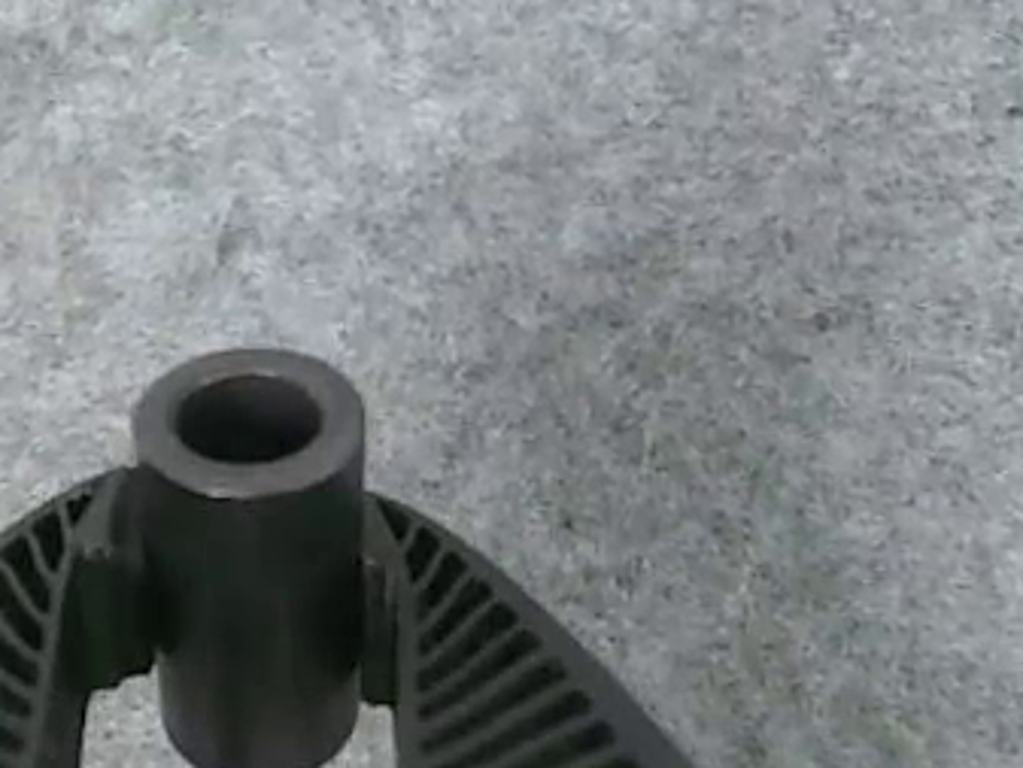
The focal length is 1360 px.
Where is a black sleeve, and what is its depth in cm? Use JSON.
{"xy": [250, 632], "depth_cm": 12.0}
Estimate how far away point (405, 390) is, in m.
0.247
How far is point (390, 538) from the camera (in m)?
0.124
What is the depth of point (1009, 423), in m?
0.230
